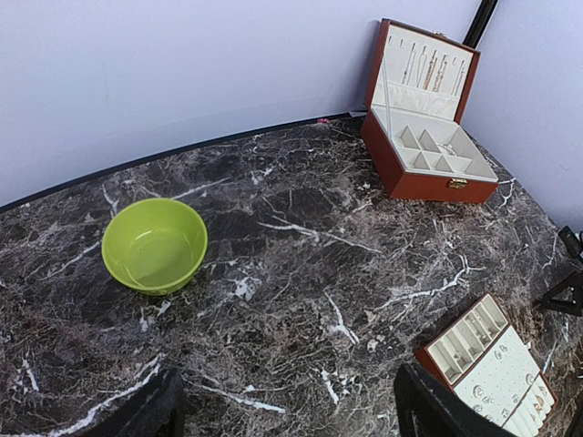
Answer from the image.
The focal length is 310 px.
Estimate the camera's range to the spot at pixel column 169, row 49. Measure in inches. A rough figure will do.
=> Approximately 14 in
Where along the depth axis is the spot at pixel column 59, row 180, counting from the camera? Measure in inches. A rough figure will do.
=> Approximately 15 in
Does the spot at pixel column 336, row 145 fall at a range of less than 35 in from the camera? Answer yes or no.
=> Yes
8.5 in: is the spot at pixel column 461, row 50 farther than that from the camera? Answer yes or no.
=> Yes
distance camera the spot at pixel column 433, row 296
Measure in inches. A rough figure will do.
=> Approximately 15 in
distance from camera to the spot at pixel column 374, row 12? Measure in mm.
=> Approximately 457 mm
